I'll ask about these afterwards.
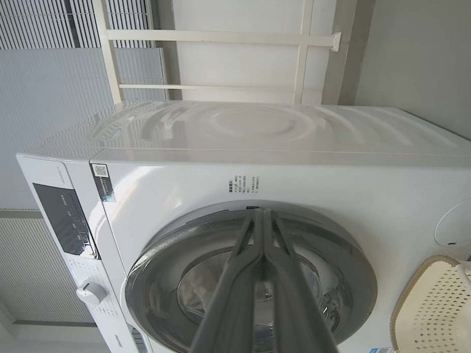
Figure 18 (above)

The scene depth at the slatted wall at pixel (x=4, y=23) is 1025 mm.
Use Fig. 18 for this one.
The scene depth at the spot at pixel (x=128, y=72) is 1051 mm.
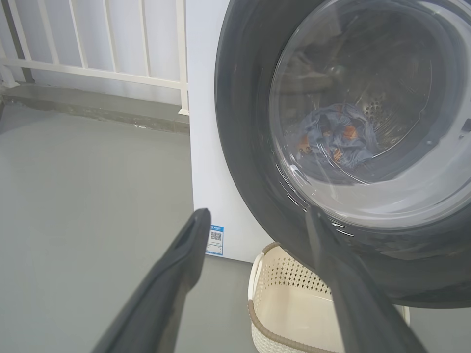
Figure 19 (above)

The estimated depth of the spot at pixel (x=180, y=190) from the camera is 874 mm.
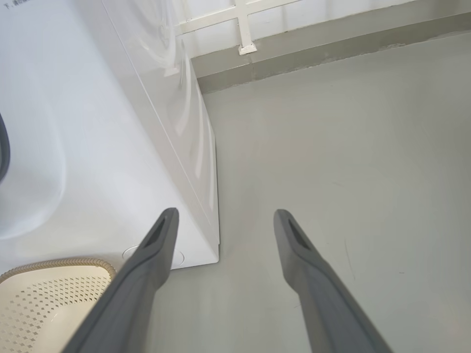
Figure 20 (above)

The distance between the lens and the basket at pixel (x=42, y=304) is 425 mm.
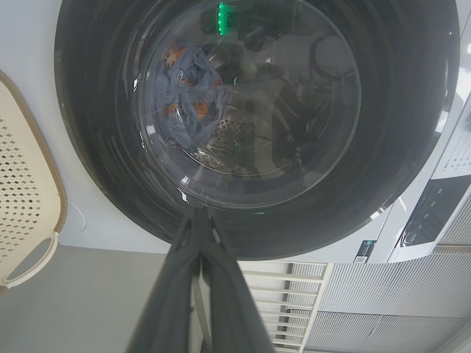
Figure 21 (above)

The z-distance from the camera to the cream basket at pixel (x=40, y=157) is 350 mm.
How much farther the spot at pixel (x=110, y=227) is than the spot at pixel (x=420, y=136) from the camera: 155 mm.
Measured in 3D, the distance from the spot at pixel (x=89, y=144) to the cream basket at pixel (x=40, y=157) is 120 mm.
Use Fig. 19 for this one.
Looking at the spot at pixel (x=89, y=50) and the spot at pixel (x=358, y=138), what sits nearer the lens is the spot at pixel (x=358, y=138).
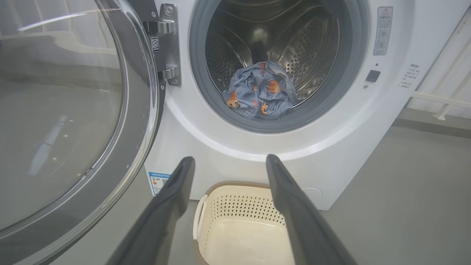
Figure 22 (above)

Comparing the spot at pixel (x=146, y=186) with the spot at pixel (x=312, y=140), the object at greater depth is the spot at pixel (x=146, y=186).
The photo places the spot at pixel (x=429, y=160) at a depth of 847 mm.
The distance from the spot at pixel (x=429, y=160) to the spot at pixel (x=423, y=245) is 560 mm.
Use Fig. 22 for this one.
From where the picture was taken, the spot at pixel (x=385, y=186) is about 684 mm away.
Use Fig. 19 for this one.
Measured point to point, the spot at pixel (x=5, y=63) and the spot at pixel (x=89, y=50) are 476 mm apart.
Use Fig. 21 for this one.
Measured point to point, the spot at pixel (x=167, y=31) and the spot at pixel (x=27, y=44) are 189 mm apart.
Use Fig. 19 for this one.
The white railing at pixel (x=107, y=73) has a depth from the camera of 1221 mm.
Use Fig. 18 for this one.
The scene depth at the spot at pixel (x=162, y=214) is 348 mm.
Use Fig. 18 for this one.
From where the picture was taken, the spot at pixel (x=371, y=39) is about 833 mm away.
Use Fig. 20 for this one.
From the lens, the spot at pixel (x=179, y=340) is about 367 mm away.
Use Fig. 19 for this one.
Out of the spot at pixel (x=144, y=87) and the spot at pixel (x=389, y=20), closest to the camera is the spot at pixel (x=389, y=20).
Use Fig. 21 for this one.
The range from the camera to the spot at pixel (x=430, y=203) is 384 mm.
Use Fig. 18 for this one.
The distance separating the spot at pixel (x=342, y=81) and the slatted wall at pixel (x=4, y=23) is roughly 1380 mm.
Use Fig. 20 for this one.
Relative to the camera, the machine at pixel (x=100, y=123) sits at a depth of 214 mm.
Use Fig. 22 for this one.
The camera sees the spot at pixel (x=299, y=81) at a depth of 438 mm.
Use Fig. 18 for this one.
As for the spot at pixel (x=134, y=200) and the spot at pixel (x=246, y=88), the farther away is the spot at pixel (x=246, y=88).
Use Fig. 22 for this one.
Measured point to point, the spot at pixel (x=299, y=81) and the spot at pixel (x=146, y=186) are 559 mm apart.
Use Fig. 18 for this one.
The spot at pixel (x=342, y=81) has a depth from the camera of 922 mm.
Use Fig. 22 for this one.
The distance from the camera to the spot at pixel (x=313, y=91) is 410 mm.
